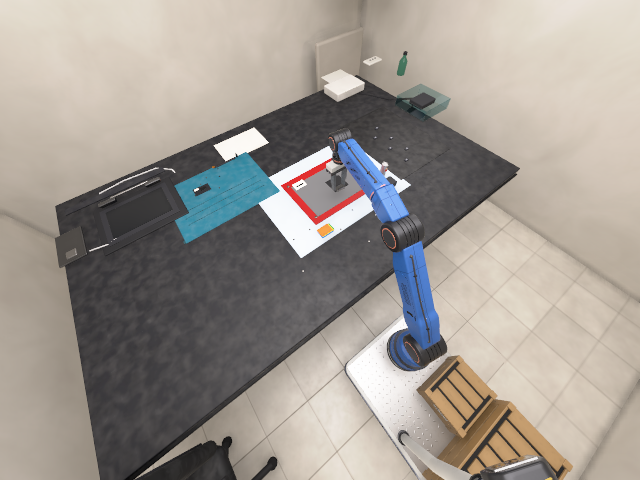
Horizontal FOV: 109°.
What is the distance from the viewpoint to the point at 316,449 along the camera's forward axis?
4.343 feet

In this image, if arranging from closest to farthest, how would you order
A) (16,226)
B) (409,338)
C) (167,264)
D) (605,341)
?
1. (409,338)
2. (167,264)
3. (605,341)
4. (16,226)

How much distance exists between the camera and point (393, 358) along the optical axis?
1224 mm

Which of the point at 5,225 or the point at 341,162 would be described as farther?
the point at 5,225

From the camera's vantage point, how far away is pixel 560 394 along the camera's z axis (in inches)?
55.58

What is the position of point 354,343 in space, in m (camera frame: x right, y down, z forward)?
(0.243, 0.728, 1.598)

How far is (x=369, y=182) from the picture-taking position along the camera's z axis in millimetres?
842

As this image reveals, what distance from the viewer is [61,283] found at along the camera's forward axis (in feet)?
5.78

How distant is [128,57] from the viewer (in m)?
1.50

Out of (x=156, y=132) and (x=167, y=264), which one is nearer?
(x=167, y=264)

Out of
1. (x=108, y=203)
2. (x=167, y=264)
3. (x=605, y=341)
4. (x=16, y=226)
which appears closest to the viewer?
(x=167, y=264)

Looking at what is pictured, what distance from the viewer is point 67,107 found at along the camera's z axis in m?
1.49

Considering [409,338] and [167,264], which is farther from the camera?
[167,264]

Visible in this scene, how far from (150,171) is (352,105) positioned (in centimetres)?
151.2

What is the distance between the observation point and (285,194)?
132.9cm

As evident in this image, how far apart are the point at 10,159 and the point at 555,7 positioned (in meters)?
3.45

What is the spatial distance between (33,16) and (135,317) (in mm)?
1679

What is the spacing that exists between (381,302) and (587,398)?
131.9 centimetres

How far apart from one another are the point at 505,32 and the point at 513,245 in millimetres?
1535

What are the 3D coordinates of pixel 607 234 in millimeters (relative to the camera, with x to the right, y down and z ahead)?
(2033, -39, 1607)

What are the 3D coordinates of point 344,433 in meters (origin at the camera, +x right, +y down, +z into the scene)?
(0.146, 1.154, 1.355)

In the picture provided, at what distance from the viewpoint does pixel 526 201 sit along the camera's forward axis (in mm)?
1916

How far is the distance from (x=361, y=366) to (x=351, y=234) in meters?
0.76
